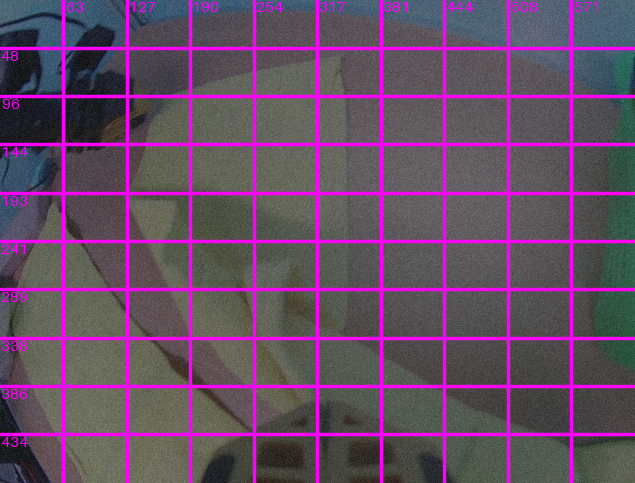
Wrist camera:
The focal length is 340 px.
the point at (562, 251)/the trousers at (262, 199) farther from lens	The trousers at (262, 199).
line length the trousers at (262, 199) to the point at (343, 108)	4 inches.
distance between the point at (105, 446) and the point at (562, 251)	17 inches.
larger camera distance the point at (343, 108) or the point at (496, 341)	The point at (343, 108).
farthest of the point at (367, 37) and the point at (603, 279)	The point at (367, 37).
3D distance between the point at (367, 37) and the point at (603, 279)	12 inches.
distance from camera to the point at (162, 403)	9 inches.
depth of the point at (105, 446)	8 inches.
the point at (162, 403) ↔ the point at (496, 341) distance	10 inches.
